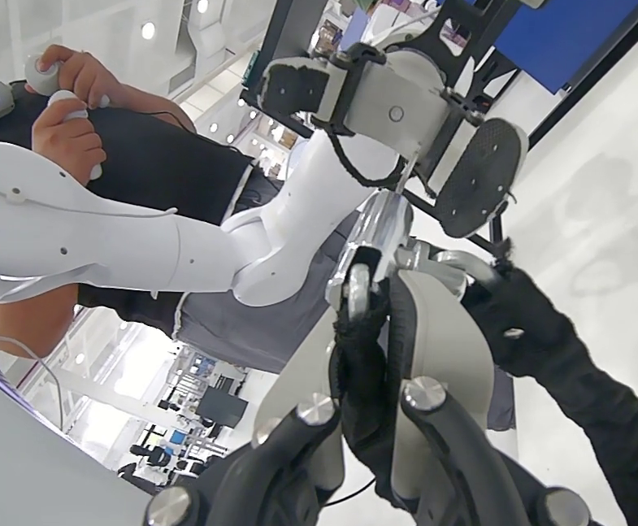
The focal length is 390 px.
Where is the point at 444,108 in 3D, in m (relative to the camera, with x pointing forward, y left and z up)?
(0.226, -0.069, 0.087)

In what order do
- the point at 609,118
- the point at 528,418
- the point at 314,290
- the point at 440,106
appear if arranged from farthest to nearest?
1. the point at 314,290
2. the point at 609,118
3. the point at 528,418
4. the point at 440,106

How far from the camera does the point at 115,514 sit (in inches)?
11.13

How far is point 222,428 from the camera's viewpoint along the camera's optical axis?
3.832 meters

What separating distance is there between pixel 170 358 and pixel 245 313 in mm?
4075

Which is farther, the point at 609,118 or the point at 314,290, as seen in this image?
the point at 314,290

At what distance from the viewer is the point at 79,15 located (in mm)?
4638

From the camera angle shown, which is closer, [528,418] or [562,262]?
[528,418]

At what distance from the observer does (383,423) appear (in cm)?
10.4

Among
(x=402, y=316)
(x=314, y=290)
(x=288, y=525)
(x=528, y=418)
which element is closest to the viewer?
(x=288, y=525)

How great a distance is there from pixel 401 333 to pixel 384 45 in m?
0.253

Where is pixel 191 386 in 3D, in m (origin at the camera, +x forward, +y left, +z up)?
(4.023, 1.320, -1.275)

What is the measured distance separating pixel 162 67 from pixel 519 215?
623.8 centimetres

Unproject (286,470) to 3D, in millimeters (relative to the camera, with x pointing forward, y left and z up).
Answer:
(73, 7, -40)

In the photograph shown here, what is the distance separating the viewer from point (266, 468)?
0.235ft

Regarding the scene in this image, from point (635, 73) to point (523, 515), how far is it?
0.604 metres

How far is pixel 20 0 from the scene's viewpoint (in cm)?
397.5

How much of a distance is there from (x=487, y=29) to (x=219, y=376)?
4.107 meters

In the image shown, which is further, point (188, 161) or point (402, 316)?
point (188, 161)

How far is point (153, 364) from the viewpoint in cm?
439.0

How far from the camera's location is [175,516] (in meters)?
0.067

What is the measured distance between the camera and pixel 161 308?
0.695 metres

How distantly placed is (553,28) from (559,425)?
1.859 metres
